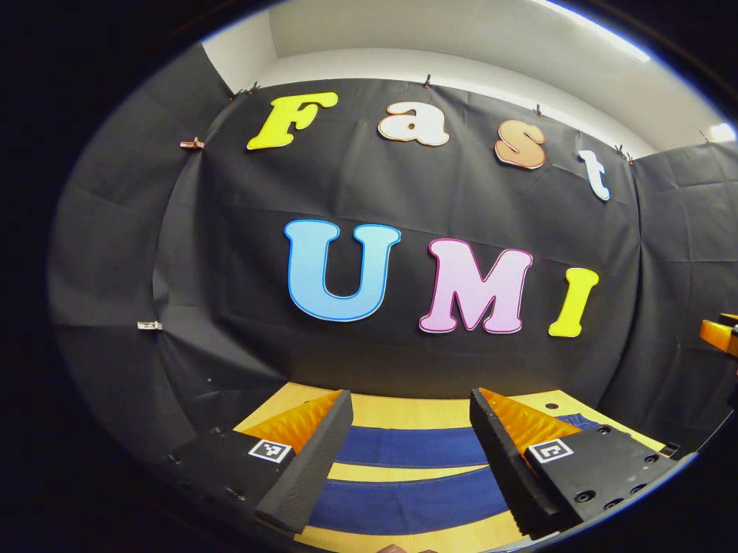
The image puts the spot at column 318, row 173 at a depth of 769mm.
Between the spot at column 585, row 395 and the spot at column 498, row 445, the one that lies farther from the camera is the spot at column 585, row 395.
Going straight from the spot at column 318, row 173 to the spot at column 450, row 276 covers 591mm.
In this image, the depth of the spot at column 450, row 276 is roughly 745mm.
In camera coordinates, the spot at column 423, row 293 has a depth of 751mm.
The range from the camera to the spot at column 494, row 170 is 714mm.
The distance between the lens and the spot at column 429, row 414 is 705mm.
